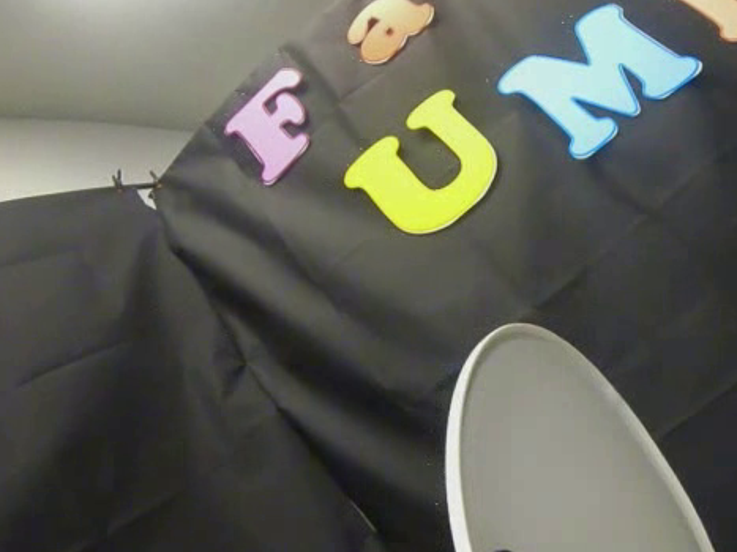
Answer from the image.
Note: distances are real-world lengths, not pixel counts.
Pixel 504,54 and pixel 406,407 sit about 88.1 centimeters from each other.
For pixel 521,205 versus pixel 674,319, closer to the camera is pixel 674,319.
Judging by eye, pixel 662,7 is 84.5 centimeters from the camera.
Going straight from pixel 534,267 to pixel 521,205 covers 14.0 centimeters.
